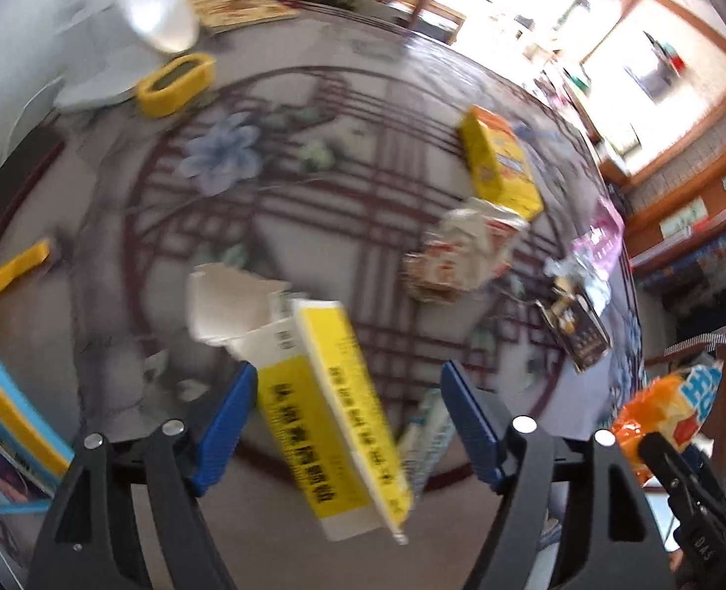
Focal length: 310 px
farther from lens, pixel <246, 245> or pixel <299, 347>: pixel <246, 245>
farther item, pixel <435, 370> vs pixel <501, 63>: pixel <501, 63>
pixel <371, 190> distance to camera (cm): 24
depth of pixel <427, 511> (cm): 17
